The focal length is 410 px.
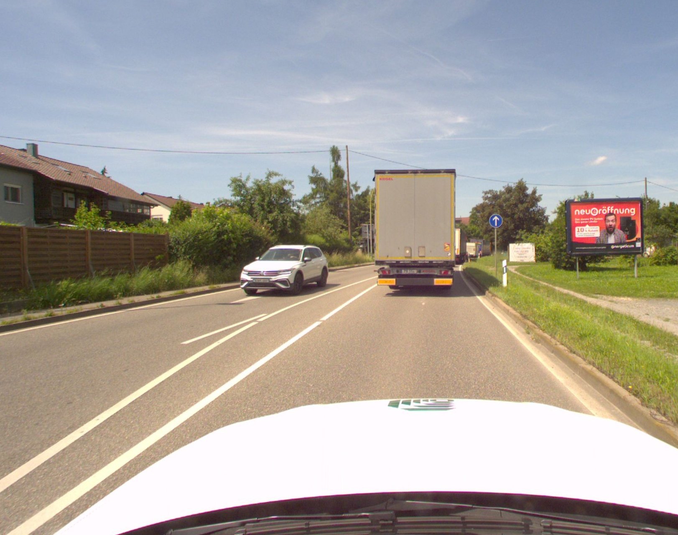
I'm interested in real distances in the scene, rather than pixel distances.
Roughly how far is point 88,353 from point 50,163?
131 feet

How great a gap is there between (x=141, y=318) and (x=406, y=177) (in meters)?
7.90

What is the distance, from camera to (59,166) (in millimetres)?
40518

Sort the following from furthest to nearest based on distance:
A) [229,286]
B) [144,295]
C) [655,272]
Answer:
[655,272] > [229,286] > [144,295]

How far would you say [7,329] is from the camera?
9169 mm

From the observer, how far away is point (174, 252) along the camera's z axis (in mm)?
17408

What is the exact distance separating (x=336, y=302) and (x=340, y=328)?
3.77 m

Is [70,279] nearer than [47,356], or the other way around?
[47,356]

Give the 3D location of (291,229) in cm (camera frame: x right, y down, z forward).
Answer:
(-264, -240, 2605)

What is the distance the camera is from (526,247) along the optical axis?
36.0 meters

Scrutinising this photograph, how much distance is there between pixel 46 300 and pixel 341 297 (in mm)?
7276

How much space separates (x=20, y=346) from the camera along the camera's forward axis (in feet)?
25.7

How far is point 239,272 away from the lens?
66.6 feet

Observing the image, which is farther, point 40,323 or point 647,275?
point 647,275

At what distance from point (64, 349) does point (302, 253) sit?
31.8 feet

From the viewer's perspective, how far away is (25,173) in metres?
33.4

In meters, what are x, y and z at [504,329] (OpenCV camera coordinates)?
(3.13, 1.16, 7.24)

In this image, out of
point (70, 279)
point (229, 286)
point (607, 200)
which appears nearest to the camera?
point (70, 279)

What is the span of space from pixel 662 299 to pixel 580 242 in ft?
20.8

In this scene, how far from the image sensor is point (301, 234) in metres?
29.6

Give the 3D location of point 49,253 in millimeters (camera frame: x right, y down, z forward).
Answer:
(-7485, -412, 12498)

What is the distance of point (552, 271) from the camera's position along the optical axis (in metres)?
24.0

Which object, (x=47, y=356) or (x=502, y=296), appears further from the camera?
(x=502, y=296)
